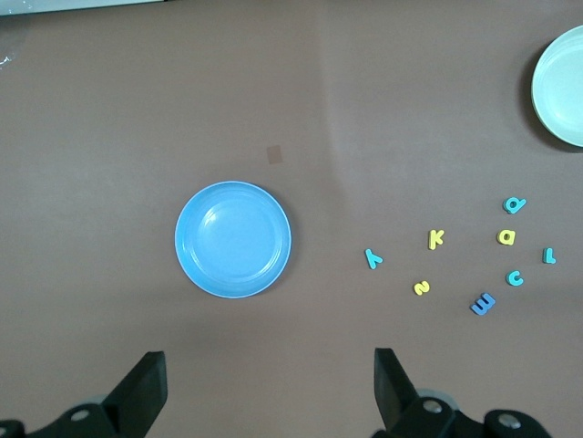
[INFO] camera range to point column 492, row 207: 23.5 in
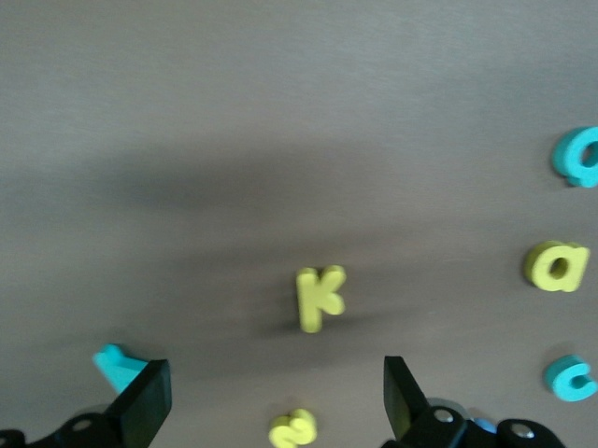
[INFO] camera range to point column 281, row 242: 7.0 in
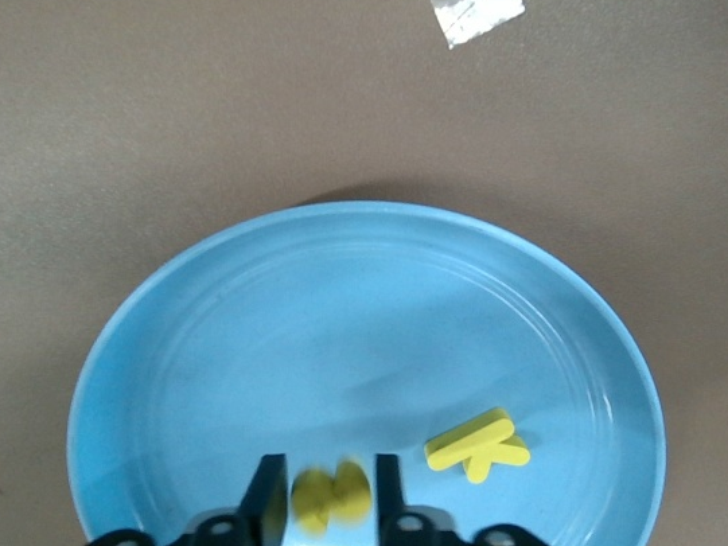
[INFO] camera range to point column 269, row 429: 7.4 in
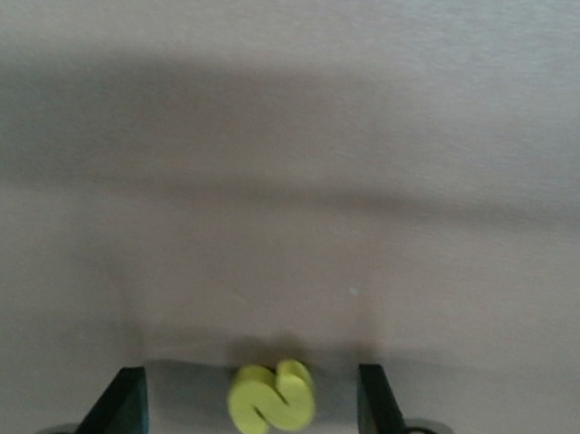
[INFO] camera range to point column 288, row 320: 6.0 in
